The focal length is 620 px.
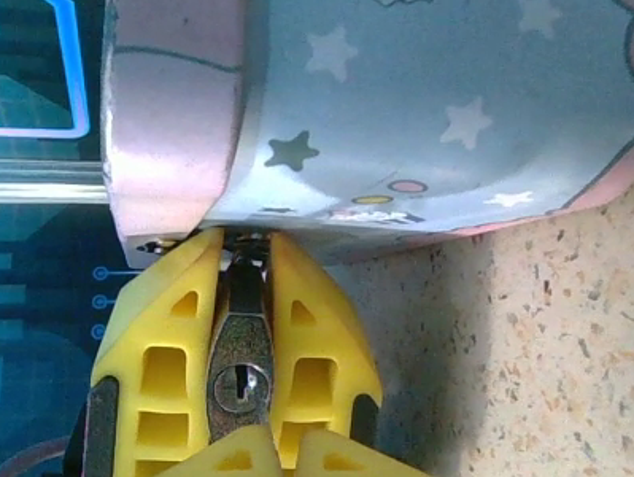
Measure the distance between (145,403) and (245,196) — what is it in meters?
0.057

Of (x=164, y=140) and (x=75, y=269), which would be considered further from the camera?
(x=75, y=269)

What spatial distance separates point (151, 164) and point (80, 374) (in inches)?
27.27

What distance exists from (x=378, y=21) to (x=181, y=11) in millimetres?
25

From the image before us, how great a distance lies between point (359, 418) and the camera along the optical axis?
131 millimetres

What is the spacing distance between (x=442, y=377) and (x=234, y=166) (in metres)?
0.104

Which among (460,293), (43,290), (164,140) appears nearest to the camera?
(164,140)

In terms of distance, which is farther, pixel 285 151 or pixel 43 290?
pixel 43 290

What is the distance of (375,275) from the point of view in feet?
0.689

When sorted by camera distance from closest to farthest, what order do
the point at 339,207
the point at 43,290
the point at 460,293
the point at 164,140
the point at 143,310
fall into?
the point at 164,140, the point at 339,207, the point at 143,310, the point at 460,293, the point at 43,290

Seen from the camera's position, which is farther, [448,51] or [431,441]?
[431,441]

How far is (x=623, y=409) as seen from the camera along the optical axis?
10.2cm

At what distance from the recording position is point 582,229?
11.2cm

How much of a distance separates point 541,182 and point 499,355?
5.8cm

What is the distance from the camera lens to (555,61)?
0.276 feet

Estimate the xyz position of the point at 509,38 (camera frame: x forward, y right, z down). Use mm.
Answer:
(83, 25, -26)

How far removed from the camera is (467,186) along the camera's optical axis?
0.091 meters

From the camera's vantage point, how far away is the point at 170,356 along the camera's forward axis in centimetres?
12.7

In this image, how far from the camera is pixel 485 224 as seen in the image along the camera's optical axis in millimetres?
117

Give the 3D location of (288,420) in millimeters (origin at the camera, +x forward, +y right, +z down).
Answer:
(127, -6, 37)

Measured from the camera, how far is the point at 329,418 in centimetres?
13.0

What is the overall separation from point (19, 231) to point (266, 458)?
0.762 m

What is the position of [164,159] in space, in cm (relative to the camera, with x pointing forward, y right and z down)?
(7.6, -1.9, -1.0)
